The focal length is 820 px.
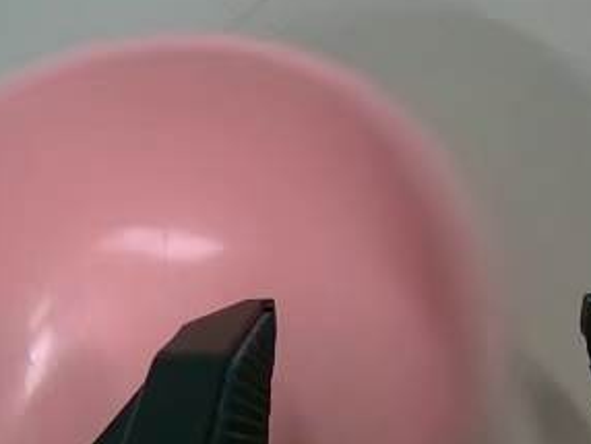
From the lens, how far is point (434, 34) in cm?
21.2

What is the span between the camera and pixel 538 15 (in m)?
0.20

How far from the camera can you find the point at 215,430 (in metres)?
0.07

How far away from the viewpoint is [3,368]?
18.2cm

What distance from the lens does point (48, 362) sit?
18.2cm

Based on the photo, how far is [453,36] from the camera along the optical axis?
20.7cm

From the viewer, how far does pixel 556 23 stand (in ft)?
0.63

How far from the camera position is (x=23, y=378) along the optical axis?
18.1cm

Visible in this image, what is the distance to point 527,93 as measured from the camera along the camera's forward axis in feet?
0.60
